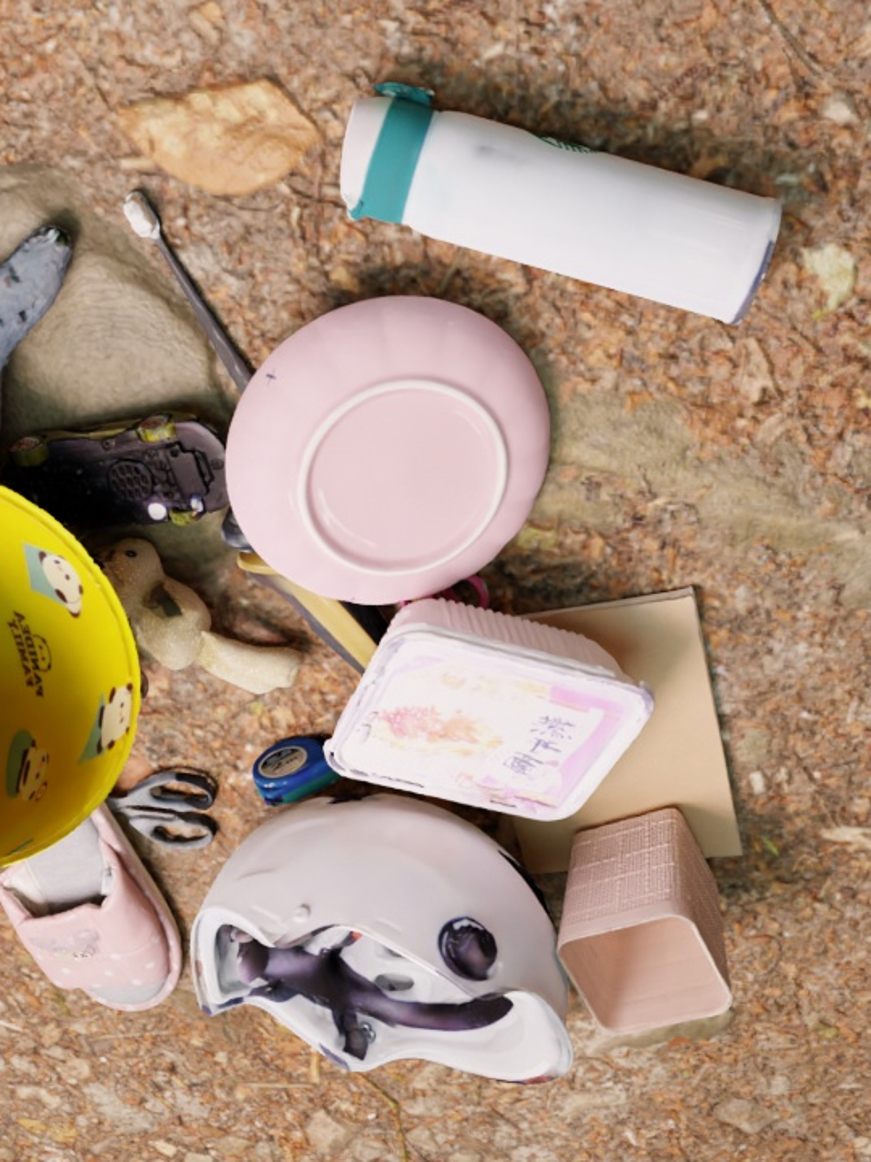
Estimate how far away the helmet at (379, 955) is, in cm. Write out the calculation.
Edge pixels: (189, 938), (555, 938)
Actual size ≈ 24.3 cm
Apparent size = 555 − 189 = 366 px
Focal length ≈ 1480 px
Depth = focal length × actual size ÷ apparent size = 1480 × 24.3 ÷ 366 = 98.3 cm
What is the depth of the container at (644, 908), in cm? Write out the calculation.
Edge pixels: (646, 812), (646, 1032)
Actual size ≈ 14.4 cm
Apparent size = 1032 − 812 = 220 px
Depth = focal length × actual size ÷ apparent size = 1480 × 14.4 ÷ 220 = 96.9 cm
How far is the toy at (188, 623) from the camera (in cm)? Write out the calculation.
Edge pixels: (97, 550), (286, 688)
Actual size ≈ 15.0 cm
Apparent size = √((286 − 97)² + (688 − 550)²) = 234 px
Depth = focal length × actual size ÷ apparent size = 1480 × 15.0 ÷ 234 = 94.9 cm
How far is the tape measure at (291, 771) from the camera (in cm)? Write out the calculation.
Edge pixels: (254, 783), (325, 758)
Actual size ≈ 5.1 cm
Apparent size = √((325 − 254)² + (783 − 758)²) = 75 px
Depth = focal length × actual size ÷ apparent size = 1480 × 5.1 ÷ 75 = 100.6 cm
